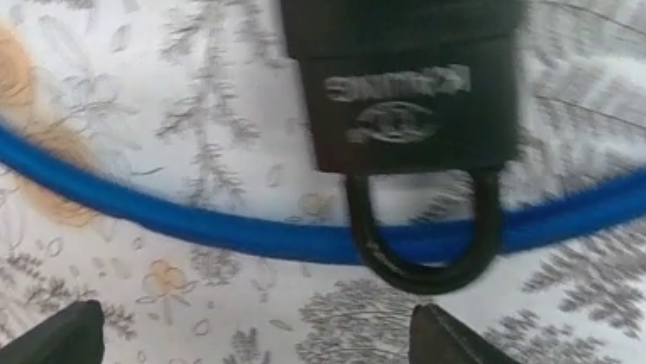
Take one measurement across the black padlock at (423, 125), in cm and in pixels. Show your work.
Real size ≈ 4.9 cm
Opposite edges: (313, 141), (517, 113)
Apparent size = √((517 − 313)² + (141 − 113)²) = 206 px
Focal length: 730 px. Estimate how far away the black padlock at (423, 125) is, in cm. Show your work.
Distance = focal length × real size / apparent size = 730 × 4.9 / 206 = 17.4 cm
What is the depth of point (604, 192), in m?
0.187
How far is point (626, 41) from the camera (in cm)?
17.2
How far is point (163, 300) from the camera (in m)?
0.264
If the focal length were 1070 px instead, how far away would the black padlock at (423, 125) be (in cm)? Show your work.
Distance = focal length × real size / apparent size = 1070 × 4.9 / 206 = 25.5 cm
